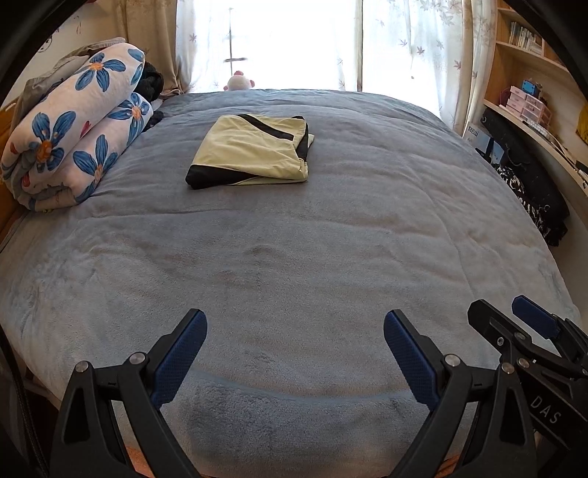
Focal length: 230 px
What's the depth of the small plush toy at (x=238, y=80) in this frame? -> 111.8 cm.
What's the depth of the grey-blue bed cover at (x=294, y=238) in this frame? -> 39.2 cm.
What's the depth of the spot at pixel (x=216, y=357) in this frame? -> 25.8 cm.
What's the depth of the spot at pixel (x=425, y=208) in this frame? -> 45.4 cm.
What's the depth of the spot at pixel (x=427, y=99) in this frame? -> 100.7 cm.
